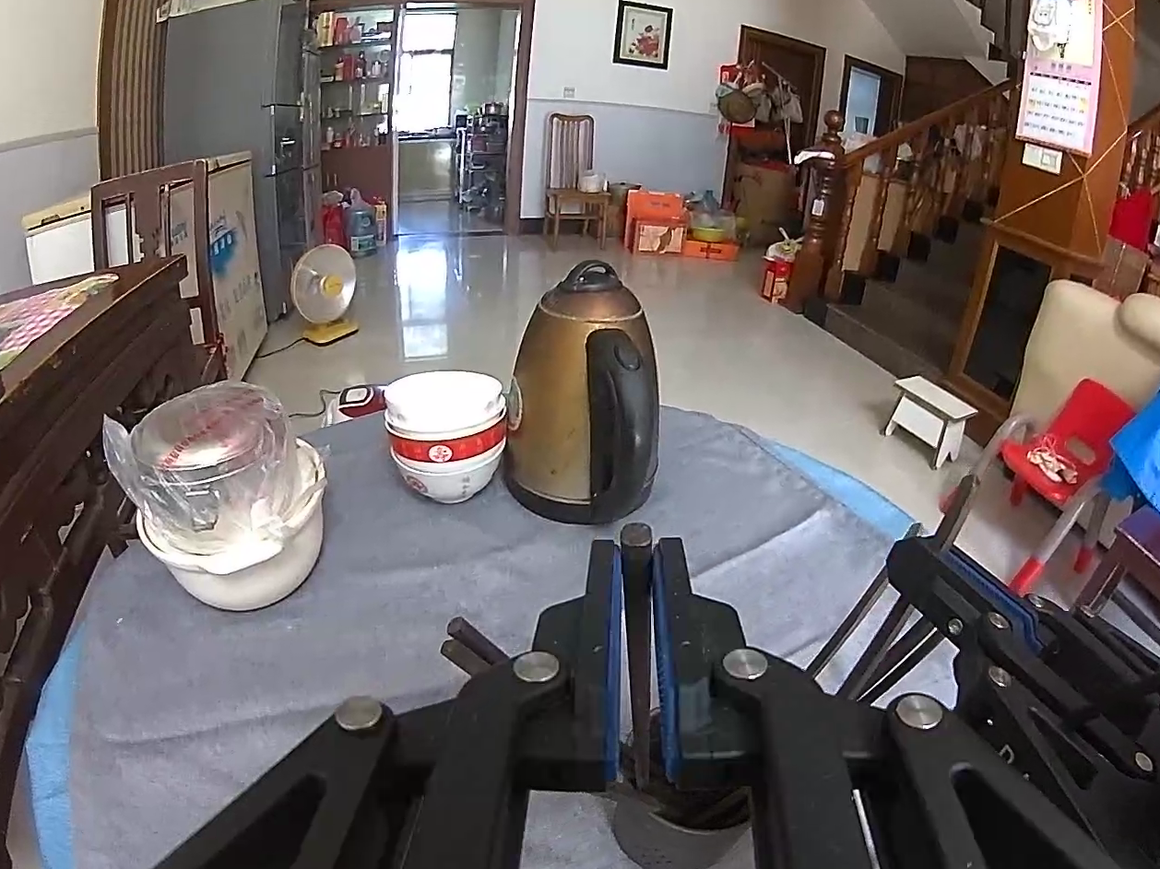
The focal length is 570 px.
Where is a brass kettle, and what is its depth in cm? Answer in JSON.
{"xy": [587, 396], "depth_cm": 48.5}
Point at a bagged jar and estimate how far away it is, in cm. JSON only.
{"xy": [227, 516], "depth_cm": 33.1}
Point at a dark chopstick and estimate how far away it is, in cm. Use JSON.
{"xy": [638, 654], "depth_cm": 12.0}
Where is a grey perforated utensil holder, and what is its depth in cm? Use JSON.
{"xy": [675, 839], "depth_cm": 21.2}
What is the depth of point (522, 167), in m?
4.275
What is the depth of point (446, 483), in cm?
50.6
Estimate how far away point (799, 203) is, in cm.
445.3
